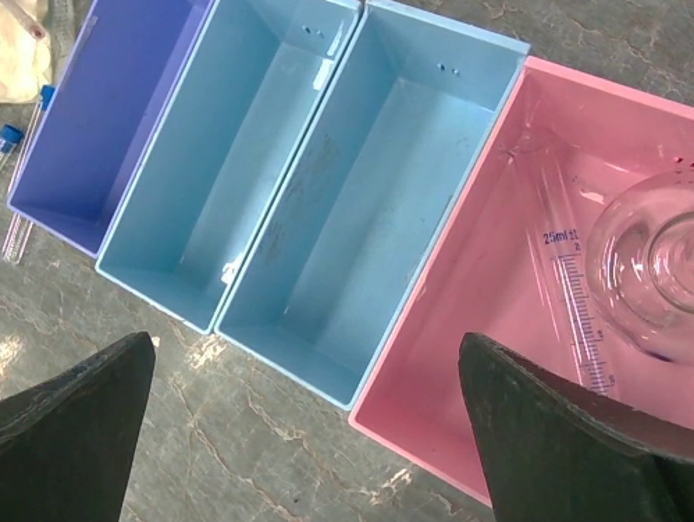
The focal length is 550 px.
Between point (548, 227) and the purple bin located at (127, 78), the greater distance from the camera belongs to the purple bin located at (127, 78).
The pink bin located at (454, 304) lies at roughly twenty-nine centimetres from the camera.
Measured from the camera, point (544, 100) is twenty-four centimetres away.
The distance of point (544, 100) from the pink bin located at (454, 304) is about eleven centimetres.
